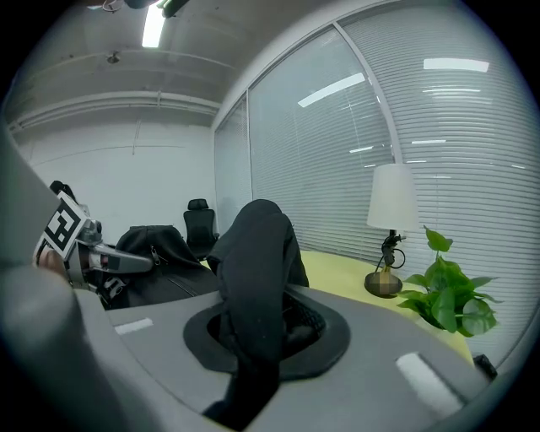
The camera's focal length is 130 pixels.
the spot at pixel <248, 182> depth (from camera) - 124 cm.
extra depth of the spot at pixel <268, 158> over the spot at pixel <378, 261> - 51 cm.
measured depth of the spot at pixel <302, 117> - 71 cm.
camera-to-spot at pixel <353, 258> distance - 59 cm.
